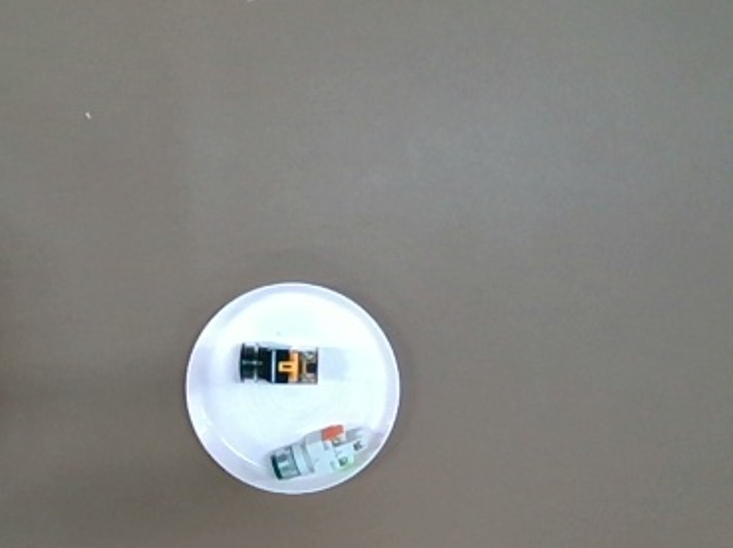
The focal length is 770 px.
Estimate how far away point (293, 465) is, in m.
0.670
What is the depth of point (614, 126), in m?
0.648
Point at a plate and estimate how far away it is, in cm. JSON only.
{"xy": [241, 417], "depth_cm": 68.1}
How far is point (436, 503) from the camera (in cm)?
69.6
